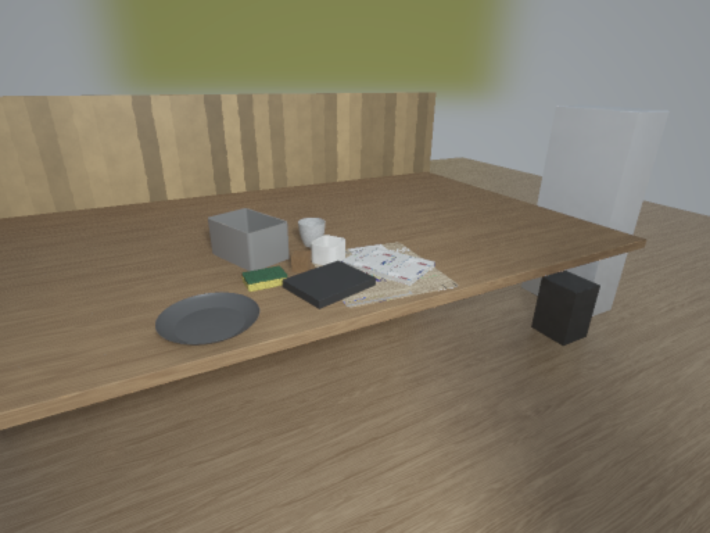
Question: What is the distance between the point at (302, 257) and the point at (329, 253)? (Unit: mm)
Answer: 71 mm

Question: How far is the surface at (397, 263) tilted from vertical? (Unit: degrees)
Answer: 90°

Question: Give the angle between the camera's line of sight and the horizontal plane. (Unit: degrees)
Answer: 24°

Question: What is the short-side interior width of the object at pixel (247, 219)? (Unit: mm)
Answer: 116 mm

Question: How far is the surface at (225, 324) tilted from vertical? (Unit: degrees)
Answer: 90°

